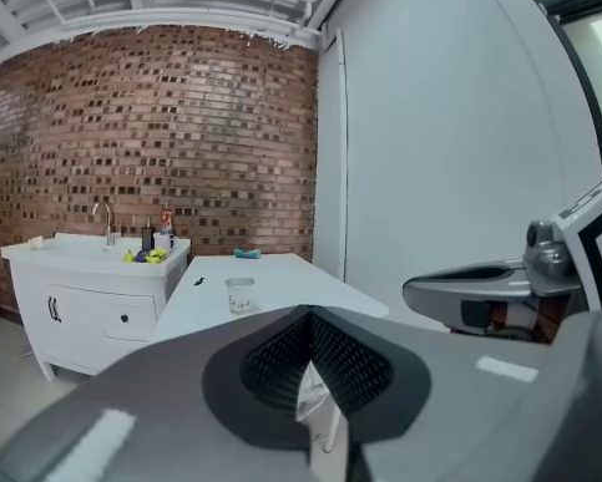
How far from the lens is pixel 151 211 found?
98.0cm

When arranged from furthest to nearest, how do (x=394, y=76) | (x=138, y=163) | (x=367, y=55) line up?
(x=138, y=163), (x=367, y=55), (x=394, y=76)

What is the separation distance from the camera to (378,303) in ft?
1.783

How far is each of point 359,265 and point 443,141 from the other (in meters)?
0.652

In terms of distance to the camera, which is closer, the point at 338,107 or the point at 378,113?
the point at 378,113

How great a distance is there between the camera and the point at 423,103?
49.1 centimetres

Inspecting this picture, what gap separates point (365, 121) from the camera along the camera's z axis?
0.782 meters

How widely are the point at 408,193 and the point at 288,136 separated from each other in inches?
37.26

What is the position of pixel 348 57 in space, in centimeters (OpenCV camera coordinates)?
(29.1, -113.0, 81.7)

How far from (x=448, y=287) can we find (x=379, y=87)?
96.5 cm

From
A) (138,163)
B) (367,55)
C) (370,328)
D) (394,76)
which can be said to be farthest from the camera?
(138,163)

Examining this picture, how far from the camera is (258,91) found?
106.5 centimetres

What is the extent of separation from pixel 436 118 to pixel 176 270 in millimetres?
1258

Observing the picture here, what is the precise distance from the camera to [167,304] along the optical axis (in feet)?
1.518

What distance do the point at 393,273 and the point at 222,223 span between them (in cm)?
99.9

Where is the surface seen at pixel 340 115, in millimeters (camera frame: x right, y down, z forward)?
(228, -718, 912)

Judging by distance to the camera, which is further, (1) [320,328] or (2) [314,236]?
(2) [314,236]

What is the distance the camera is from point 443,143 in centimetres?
46.2

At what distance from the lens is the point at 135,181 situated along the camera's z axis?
910mm

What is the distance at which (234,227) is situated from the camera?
117.5 centimetres

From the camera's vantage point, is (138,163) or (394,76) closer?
(394,76)

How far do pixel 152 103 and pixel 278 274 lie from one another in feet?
4.385

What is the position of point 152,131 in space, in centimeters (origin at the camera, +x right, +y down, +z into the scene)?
(-95.3, -65.5, 88.6)
